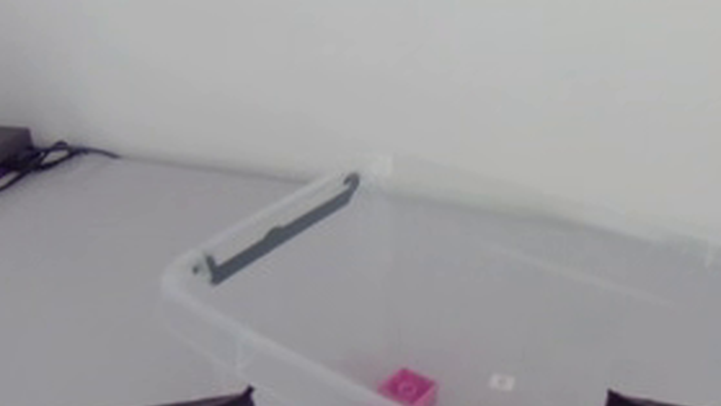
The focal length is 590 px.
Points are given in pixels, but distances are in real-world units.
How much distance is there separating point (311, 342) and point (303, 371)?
0.151m

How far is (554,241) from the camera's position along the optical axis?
31.4 cm

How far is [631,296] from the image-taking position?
11.45 inches

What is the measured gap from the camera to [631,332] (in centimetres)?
29.4

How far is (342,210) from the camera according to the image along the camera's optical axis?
1.165ft

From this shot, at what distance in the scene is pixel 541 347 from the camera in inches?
13.11

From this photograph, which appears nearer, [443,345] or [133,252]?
[443,345]

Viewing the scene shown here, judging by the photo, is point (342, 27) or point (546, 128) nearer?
point (546, 128)

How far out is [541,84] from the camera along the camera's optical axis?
59.0 centimetres

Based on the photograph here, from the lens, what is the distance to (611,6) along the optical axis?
20.65 inches

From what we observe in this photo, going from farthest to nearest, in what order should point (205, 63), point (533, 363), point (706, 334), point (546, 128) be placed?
point (205, 63)
point (546, 128)
point (533, 363)
point (706, 334)

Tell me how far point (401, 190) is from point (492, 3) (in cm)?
30.9

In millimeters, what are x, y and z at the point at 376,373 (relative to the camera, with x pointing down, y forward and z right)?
(122, 409, 10)

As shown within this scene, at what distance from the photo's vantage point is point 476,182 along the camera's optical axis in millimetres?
338

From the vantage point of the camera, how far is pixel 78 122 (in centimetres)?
91.8

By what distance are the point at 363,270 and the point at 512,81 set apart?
0.327 meters

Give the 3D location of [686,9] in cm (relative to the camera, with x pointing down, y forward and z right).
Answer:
(-19.9, 49.1, 31.0)

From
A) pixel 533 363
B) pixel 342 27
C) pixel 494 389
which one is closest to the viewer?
pixel 533 363

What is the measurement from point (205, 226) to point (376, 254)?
0.357 meters

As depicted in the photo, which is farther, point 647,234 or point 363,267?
point 363,267

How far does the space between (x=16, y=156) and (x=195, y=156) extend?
1.201 ft

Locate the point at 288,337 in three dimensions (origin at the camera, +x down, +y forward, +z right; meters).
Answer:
(0.077, 0.332, -0.043)

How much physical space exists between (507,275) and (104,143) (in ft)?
2.572
